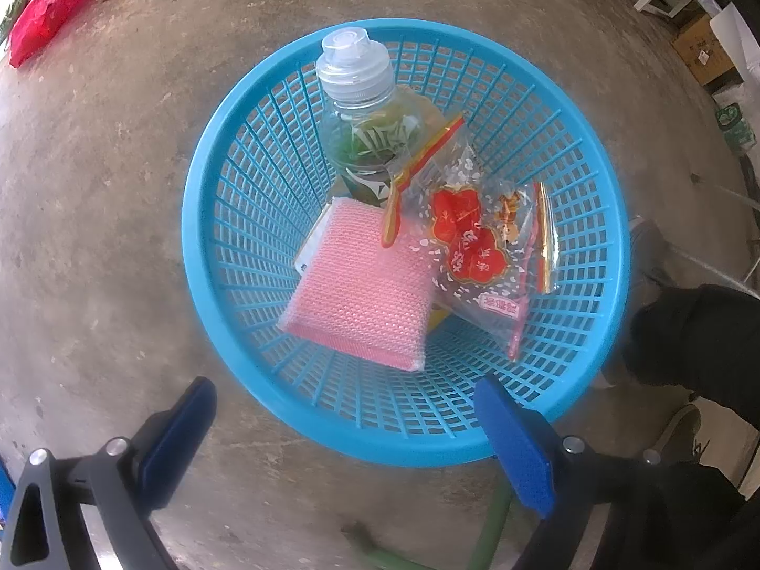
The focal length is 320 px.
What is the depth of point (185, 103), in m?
0.36
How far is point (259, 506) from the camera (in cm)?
33.9
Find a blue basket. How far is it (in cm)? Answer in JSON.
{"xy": [258, 180], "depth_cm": 19.6}
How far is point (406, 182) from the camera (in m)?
0.17
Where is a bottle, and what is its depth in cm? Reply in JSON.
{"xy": [371, 121], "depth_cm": 17.0}
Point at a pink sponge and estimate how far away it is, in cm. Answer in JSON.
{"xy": [363, 296], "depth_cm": 19.0}
